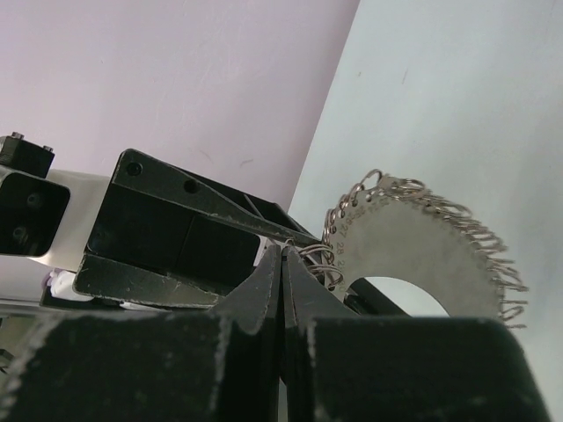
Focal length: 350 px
From the camera, how far is the surface at (190, 102)? Answer: 70.8 cm
From the camera, how far is the surface at (416, 136)? Answer: 48.8 cm
From the camera, how far is the surface at (66, 109)? Answer: 64.0 cm
From the camera, how far is the surface at (375, 214)? Answer: 21.3 cm
From the camera, how far is the surface at (83, 82)? Answer: 63.5 cm
From the camera, how far is the surface at (296, 259)? Answer: 12.2 cm
How far back from the lens is the surface at (427, 75)? Answer: 49.4 cm
How far apart, point to point, are the surface at (190, 102) and the surface at (416, 136)? Answer: 45.8 cm
